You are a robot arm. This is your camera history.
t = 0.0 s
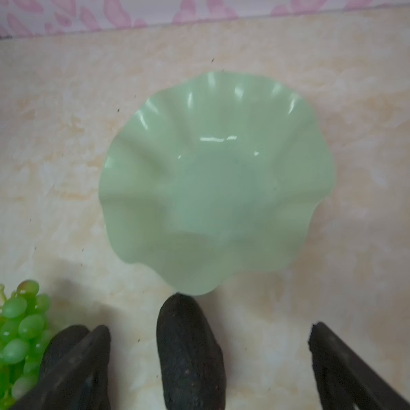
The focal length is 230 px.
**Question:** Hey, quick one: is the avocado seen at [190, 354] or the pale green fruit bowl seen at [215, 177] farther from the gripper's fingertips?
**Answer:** The pale green fruit bowl.

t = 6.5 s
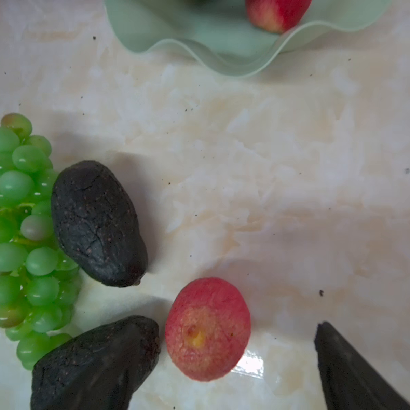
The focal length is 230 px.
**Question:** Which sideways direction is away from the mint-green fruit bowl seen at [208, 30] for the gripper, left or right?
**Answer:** Right.

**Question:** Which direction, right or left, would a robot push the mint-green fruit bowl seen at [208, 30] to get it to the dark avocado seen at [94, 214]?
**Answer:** Left.

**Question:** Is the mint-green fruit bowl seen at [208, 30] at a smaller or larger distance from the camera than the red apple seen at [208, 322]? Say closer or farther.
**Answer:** Farther.

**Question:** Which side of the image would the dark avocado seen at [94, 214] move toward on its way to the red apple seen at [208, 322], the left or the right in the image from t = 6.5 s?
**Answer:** Right.

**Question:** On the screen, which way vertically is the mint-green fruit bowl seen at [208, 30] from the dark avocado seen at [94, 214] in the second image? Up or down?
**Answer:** Up.

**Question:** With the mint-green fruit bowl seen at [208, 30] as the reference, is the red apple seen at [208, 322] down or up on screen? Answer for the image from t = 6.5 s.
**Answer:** Down.

